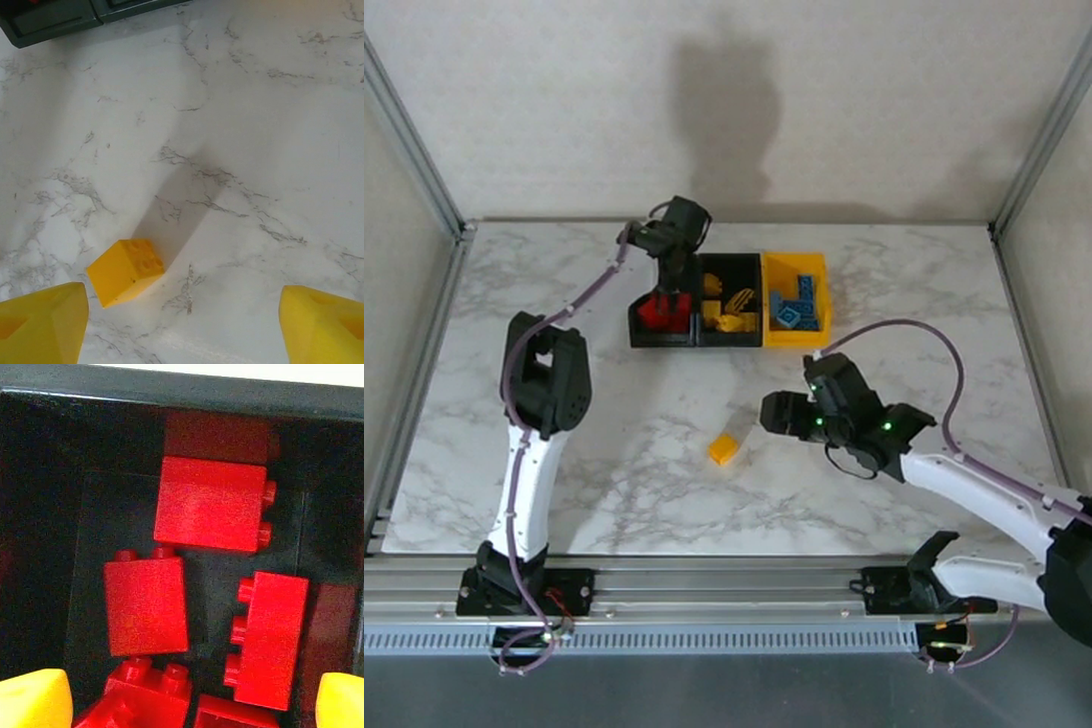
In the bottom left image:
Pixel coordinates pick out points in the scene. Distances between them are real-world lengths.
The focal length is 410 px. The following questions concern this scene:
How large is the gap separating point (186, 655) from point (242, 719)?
0.124 ft

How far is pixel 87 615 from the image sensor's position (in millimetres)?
182

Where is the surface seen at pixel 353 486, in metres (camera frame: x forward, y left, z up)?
(0.120, -0.050, 0.017)

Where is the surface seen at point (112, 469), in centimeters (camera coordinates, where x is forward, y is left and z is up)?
(17.9, 3.0, 3.3)

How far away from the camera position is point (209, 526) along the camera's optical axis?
0.150 metres

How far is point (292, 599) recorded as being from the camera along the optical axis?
147mm

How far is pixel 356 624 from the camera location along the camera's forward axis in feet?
0.335

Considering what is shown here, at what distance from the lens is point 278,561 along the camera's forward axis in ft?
0.587

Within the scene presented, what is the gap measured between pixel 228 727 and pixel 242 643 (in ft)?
0.115

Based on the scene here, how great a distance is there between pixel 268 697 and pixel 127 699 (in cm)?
5.1

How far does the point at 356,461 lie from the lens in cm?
11.8

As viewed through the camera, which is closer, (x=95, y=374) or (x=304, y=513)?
(x=95, y=374)

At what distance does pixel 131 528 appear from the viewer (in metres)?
0.184

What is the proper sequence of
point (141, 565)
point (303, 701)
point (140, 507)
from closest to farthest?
point (303, 701), point (141, 565), point (140, 507)

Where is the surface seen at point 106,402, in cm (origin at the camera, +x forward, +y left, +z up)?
(11.3, 2.0, 3.9)

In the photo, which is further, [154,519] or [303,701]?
[154,519]

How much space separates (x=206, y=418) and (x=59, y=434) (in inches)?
2.18

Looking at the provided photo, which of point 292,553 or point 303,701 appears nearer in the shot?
point 303,701

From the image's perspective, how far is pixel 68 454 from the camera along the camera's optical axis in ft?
0.533

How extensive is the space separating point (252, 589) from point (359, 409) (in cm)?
7.0

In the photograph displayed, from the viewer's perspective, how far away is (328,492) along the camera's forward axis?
146 millimetres

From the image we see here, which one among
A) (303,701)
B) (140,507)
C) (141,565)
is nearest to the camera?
(303,701)

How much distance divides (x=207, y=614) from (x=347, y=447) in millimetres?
91
